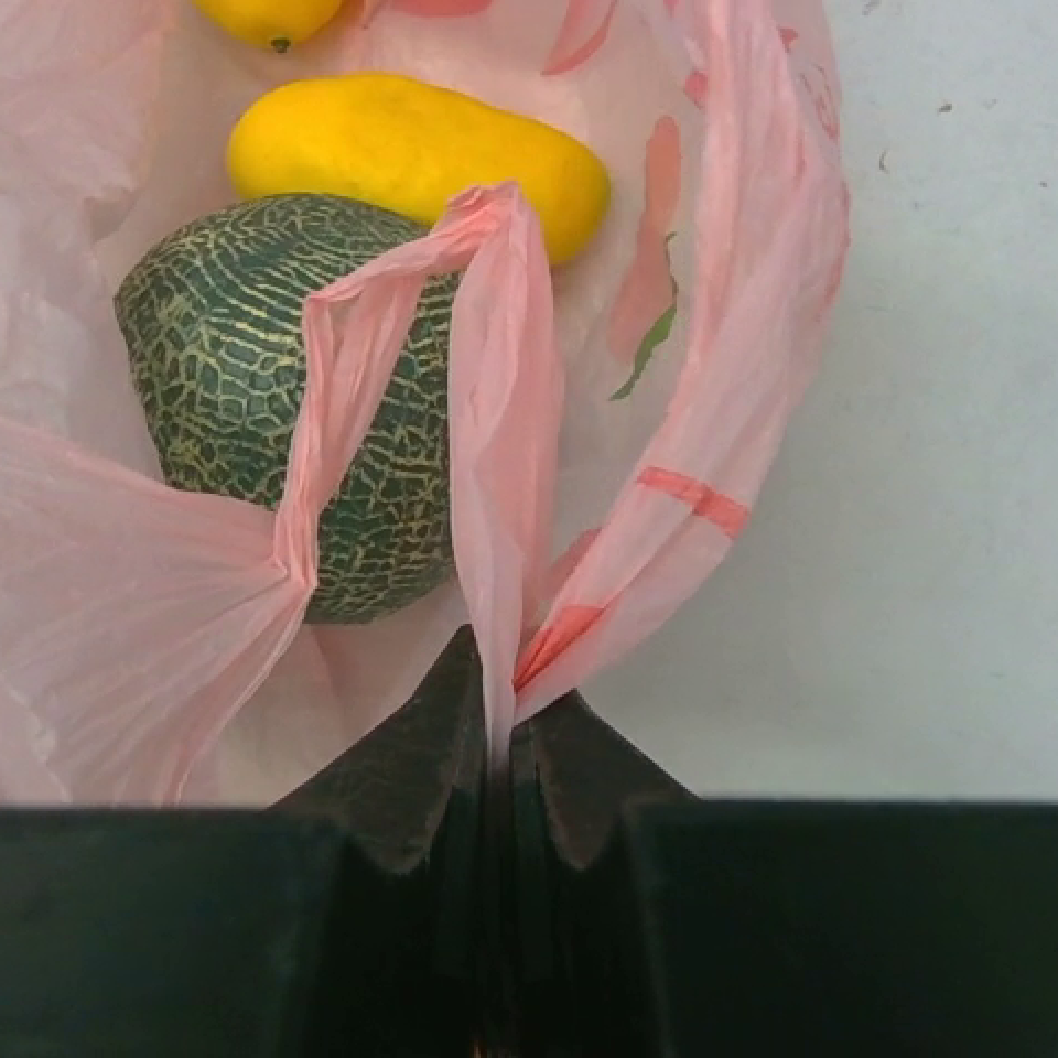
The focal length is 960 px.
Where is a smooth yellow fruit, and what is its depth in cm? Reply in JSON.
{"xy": [389, 142], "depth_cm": 27.9}
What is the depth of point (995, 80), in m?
0.332
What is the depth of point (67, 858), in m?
0.031
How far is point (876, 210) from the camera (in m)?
0.331
